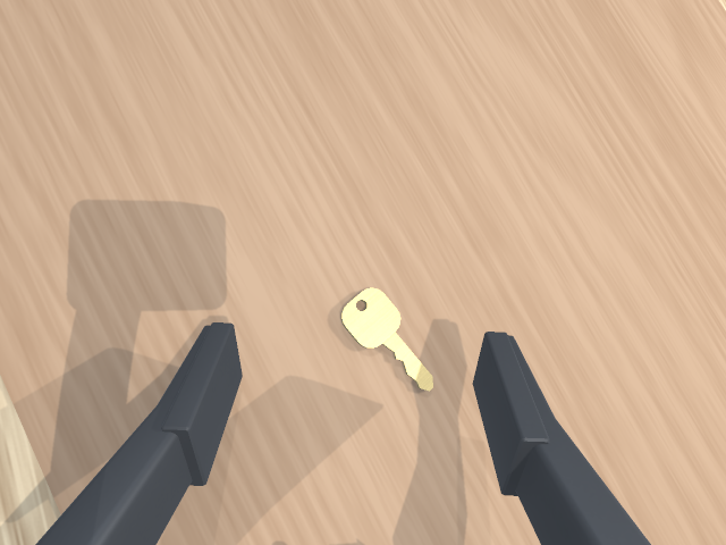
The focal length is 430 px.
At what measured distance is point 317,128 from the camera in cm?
16.5

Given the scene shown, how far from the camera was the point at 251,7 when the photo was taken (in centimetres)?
17.0

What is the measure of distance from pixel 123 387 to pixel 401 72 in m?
0.156

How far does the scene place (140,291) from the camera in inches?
5.52

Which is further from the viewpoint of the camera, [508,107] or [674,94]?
[674,94]

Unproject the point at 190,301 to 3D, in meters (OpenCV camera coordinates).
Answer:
(-0.057, 0.010, 0.143)

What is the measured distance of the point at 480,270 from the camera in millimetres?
167

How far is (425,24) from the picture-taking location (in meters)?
0.186

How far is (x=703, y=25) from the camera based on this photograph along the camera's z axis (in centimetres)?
22.1

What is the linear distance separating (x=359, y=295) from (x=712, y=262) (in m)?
0.161

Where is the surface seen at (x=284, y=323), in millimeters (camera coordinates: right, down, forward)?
(-27, 17, 147)

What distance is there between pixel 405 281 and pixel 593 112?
0.121 meters

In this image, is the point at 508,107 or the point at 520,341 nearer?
the point at 520,341

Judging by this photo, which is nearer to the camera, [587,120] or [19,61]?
[19,61]

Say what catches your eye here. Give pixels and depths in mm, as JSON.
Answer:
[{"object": "key", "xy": [382, 332], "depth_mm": 151}]

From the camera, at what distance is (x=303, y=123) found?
165 mm

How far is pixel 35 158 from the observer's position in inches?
5.60

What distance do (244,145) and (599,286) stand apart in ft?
0.494
